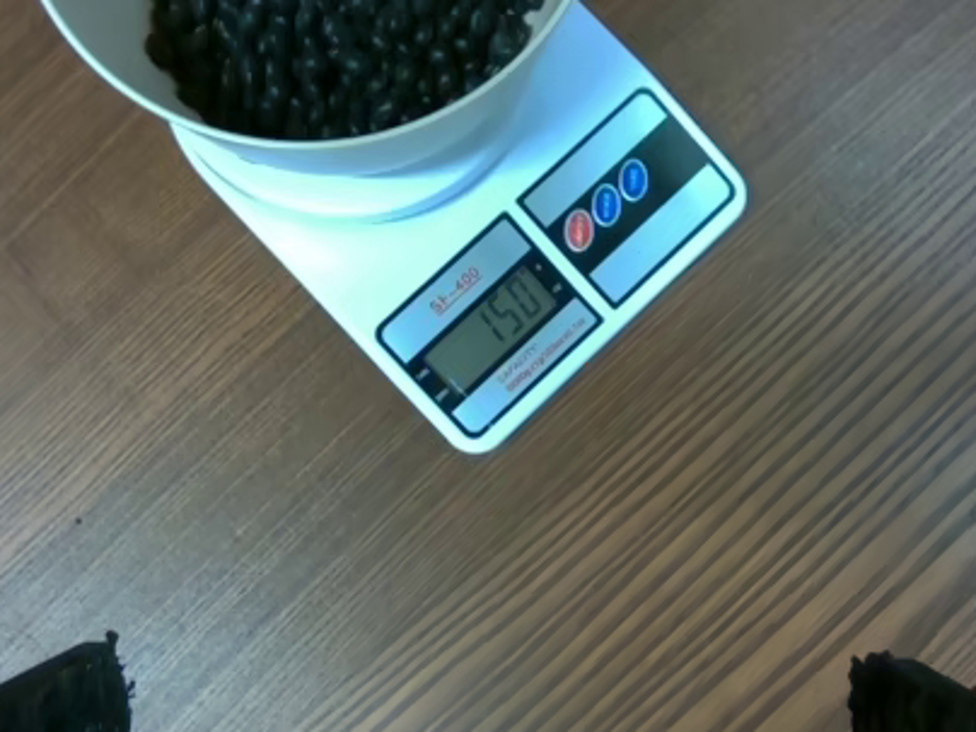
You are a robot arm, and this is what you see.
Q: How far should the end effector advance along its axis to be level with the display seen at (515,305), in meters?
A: approx. 0.211 m
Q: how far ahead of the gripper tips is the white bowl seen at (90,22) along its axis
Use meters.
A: approx. 0.184 m
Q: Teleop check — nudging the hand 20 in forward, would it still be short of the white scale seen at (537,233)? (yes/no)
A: no
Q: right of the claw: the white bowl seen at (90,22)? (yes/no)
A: no
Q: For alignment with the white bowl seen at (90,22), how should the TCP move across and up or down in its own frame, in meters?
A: 0.123 m to the left, 0.075 m up
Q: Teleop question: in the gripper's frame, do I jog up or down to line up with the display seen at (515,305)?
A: down
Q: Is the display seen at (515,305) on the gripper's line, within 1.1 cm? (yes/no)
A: no
